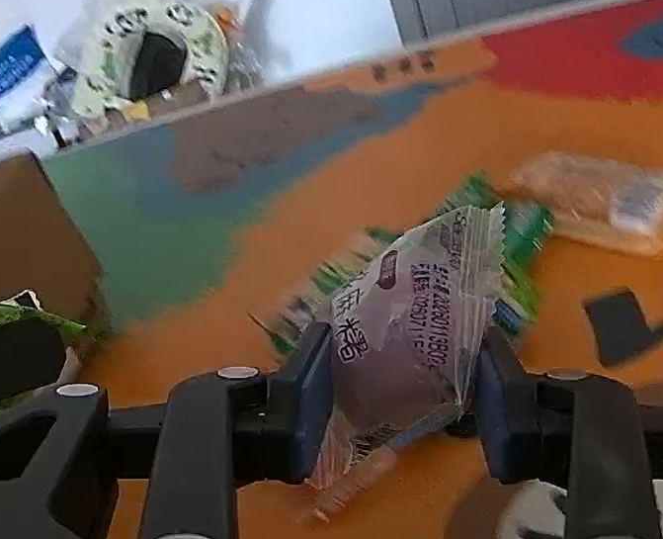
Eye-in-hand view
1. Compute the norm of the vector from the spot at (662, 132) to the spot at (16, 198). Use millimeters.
327
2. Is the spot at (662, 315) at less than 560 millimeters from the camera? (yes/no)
yes
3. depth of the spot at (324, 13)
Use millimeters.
1931
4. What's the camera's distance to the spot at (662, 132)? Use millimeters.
362
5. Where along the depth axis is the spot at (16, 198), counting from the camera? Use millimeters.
313
